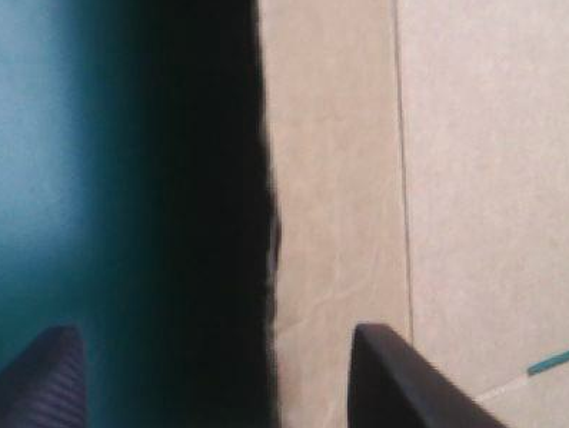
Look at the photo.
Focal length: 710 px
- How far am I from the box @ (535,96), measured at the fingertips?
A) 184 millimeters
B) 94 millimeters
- A
